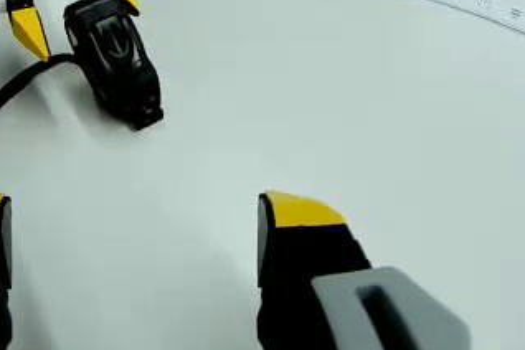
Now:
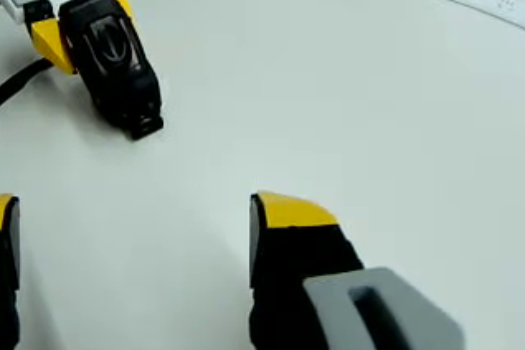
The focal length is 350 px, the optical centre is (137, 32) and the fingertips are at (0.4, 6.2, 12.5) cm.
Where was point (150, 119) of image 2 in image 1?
[152, 110]
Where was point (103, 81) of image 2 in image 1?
[107, 77]
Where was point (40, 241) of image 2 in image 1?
[33, 240]
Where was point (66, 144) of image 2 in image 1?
[71, 139]
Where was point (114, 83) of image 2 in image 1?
[118, 78]
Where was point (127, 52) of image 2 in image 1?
[130, 48]
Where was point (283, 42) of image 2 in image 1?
[274, 41]
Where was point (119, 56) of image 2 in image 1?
[123, 53]
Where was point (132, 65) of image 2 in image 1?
[134, 61]
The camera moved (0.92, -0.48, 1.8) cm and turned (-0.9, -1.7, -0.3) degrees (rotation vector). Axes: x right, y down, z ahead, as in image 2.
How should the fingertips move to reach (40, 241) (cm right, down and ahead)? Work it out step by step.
In image 1: (33, 240)
Lens distortion: too large to triangulate
Depth: about 16.8 cm
Right of the camera: about -5.5 cm
Down from the camera: about 11.9 cm
From the fingertips = (right, down, depth) - fingertips = (-5.5, 11.9, 16.8) - (0.4, 6.2, 12.5) = (-5.9, 5.7, 4.3) cm
Would closing now pinch that exact spot? no
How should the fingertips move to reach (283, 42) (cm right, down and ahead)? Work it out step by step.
In image 1: (274, 41)
Lens distortion: small
Without the rotation = (274, 41) rotated by (0.9, 1.7, 0.3) degrees = (286, 36)
Disparity in y = 36 - 42 = -6 px, too small to triangulate
Depth: about 27.6 cm
Right of the camera: about 12.3 cm
Down from the camera: about 0.8 cm
From the fingertips = (right, down, depth) - fingertips = (12.3, 0.8, 27.6) - (0.4, 6.2, 12.5) = (11.9, -5.4, 15.1) cm
Would closing now pinch that exact spot? no
